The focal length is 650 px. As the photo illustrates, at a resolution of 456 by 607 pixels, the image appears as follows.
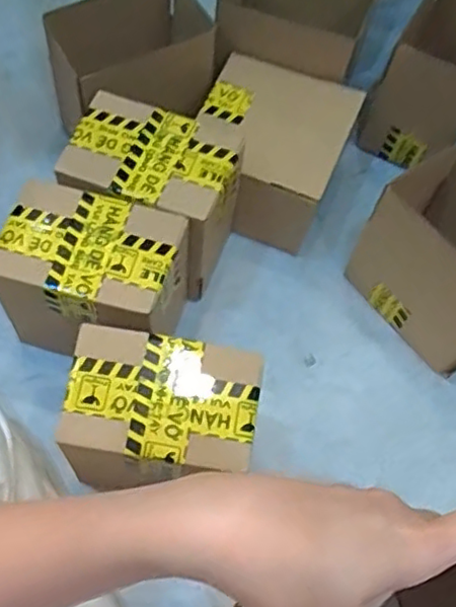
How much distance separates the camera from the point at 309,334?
71.2cm

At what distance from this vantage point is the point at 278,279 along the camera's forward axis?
74.3 centimetres

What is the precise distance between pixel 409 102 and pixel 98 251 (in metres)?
0.403

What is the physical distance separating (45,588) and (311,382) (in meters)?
0.462

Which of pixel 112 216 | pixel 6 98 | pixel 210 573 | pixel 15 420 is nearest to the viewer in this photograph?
pixel 210 573

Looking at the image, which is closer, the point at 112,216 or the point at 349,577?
the point at 349,577

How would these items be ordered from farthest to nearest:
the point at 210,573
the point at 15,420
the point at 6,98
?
the point at 6,98 → the point at 15,420 → the point at 210,573

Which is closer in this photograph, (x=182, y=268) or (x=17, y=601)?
(x=17, y=601)

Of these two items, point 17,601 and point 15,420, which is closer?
point 17,601

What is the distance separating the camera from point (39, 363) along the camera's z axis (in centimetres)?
66.6

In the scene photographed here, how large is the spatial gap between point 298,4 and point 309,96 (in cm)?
13.2

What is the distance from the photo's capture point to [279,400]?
67.4cm

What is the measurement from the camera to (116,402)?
495 millimetres

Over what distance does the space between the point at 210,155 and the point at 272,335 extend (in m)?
0.205

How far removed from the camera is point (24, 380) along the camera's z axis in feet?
2.152

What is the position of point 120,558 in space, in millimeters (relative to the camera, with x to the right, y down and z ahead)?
(-41, 98, 236)

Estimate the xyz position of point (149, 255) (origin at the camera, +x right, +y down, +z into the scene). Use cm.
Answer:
(-6.9, -4.0, 56.0)

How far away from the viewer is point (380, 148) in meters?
0.817

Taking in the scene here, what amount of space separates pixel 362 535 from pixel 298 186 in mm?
476

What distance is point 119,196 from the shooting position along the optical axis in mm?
586

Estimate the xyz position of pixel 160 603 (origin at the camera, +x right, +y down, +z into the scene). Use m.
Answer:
(-0.061, 0.275, 0.566)

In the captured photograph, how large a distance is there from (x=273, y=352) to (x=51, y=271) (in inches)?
10.29

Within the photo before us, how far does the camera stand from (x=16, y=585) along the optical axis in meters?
0.256
